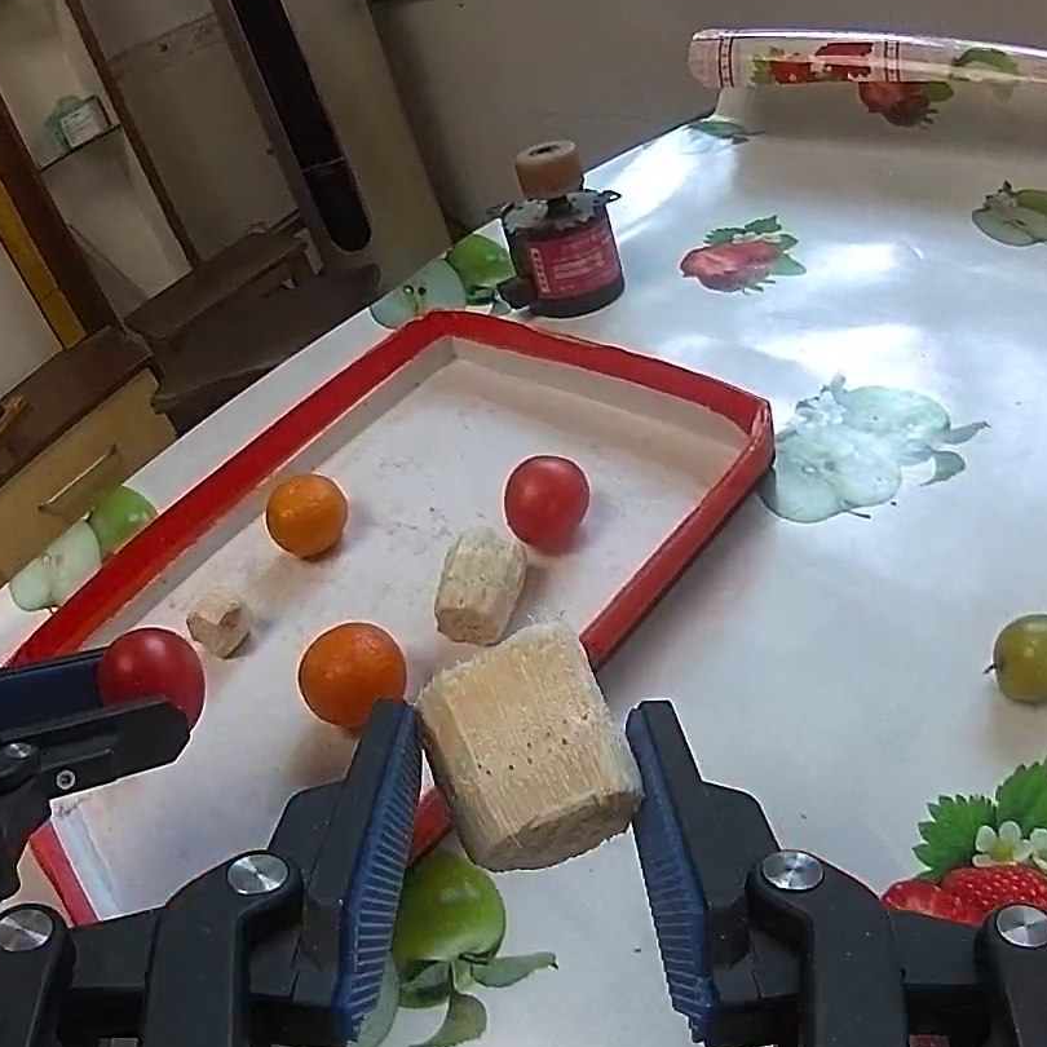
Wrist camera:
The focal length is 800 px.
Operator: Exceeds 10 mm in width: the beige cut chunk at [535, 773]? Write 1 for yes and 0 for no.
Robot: 1
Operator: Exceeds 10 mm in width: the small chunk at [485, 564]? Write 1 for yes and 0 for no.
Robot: 1
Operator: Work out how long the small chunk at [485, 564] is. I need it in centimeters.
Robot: About 4.0 cm
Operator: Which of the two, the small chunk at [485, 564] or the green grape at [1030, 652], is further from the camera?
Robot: The small chunk
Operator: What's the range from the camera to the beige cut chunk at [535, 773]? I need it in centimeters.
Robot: About 10.6 cm
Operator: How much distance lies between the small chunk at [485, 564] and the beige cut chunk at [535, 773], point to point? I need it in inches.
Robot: About 6.6 in
